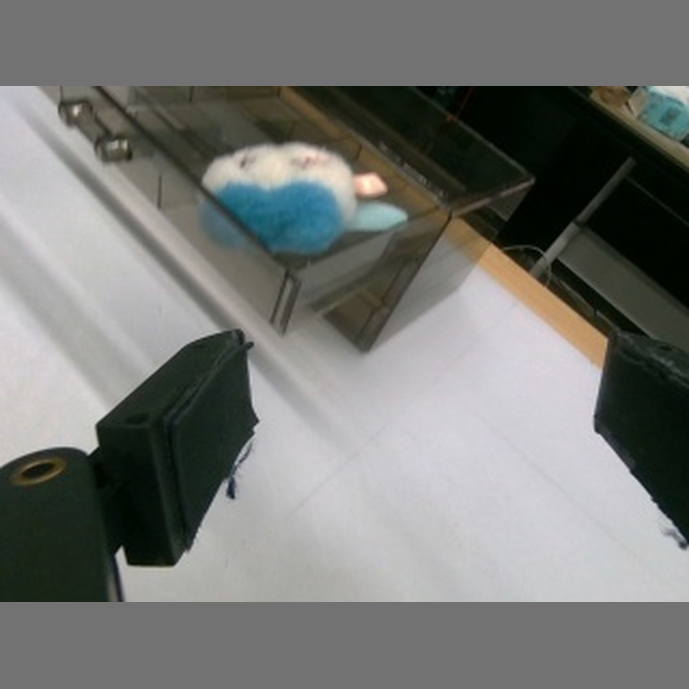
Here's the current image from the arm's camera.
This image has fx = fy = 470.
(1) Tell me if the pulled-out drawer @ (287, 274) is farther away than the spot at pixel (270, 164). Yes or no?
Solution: no
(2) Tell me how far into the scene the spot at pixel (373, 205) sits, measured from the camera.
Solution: roughly 210mm
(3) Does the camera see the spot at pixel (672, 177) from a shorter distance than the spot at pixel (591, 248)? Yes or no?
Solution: yes
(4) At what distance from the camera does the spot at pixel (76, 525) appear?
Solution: roughly 55mm
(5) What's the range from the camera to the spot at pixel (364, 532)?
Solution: roughly 210mm
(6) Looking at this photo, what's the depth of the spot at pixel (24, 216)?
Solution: roughly 261mm
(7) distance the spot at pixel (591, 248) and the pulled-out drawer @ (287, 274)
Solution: roughly 1584mm
